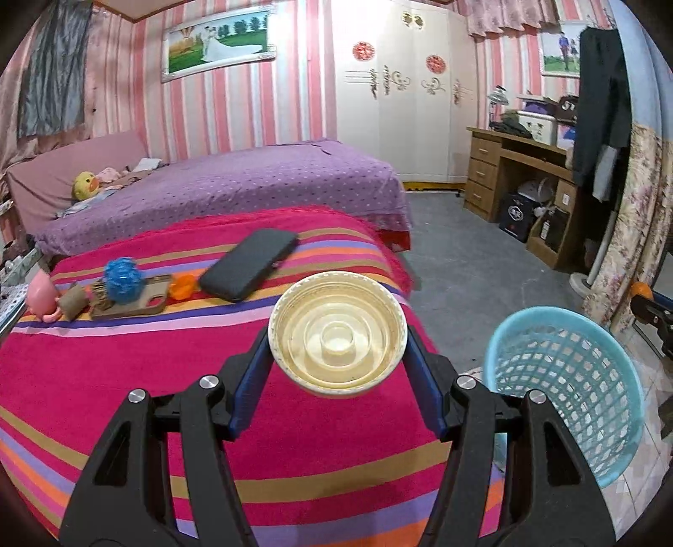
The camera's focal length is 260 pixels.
The cream plastic lid @ (337,333) and the purple bed @ (236,181): which of them is farther from the lens?
the purple bed
Give me the depth of the brown phone case @ (131,301).
273 mm
Along the viewing direction, how far away is the wooden desk @ (514,183)?
1624 mm
how far past the striped red blanket @ (126,379) is the orange cap @ (183,287), depth-wise
122 mm
For this image, determine the depth of the dark flat case @ (250,263).
320 mm
Between the surface at (430,140) and the surface at (369,446), what's closest to the camera?
the surface at (369,446)
Distance from camera: which is greater, the surface at (443,123) or the surface at (361,290)?
the surface at (443,123)
Estimate the depth separation of the surface at (327,94) relative to the surface at (363,108).
380 mm
